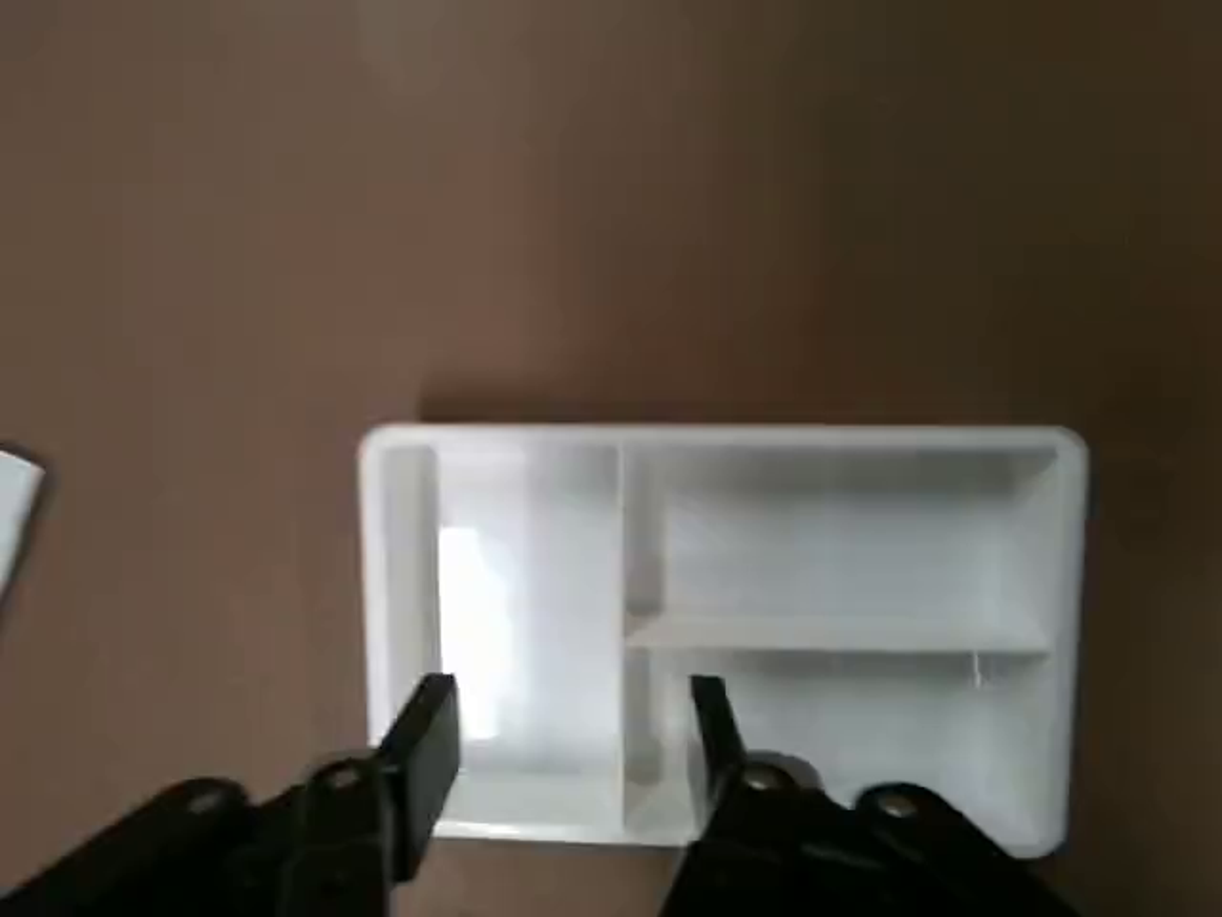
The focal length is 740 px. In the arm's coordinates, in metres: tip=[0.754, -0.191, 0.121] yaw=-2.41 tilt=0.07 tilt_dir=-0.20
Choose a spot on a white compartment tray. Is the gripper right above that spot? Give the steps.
White compartment tray: at (841, 554)
Going straight down, the gripper lands at: (610, 587)
Offset right in the image ≈ 0.083 m
Offset up in the image ≈ 0.012 m
Image right, in the arm's axes = (cos(yaw), sin(yaw)) = (cos(-2.41), sin(-2.41)) = (-0.744, -0.668)
Image up, in the arm's axes = (-sin(yaw), cos(yaw)) = (0.668, -0.744)
Move = offset right * image right + offset up * image up = 0.083 * (-0.744, -0.668) + 0.012 * (0.668, -0.744) = (-0.054, -0.064) m
Target = tip + move = (0.754, -0.191) + (-0.054, -0.064) = (0.700, -0.255) m
Distance to move = sqrt((-0.054)^2 + (-0.064)^2) = 0.084 m
Lined up (within 0.02 m)? 0.084 >= 0.02, so no
